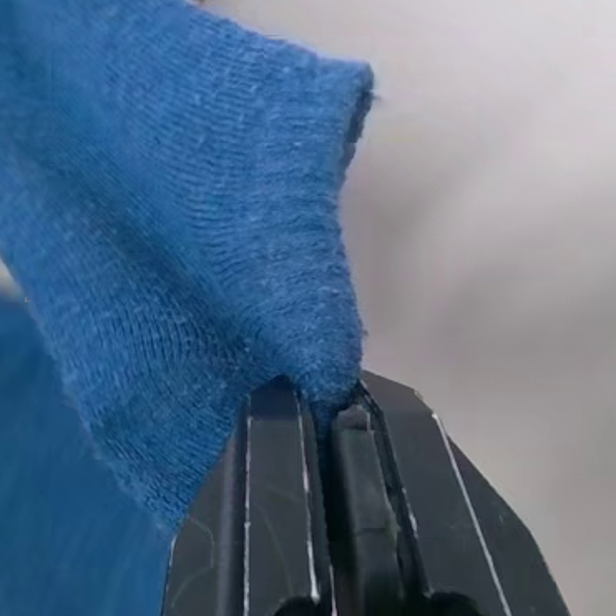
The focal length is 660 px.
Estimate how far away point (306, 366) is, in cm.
8.7
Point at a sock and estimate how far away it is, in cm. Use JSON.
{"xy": [148, 153], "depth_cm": 11.7}
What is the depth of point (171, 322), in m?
0.107
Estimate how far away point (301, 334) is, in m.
0.089
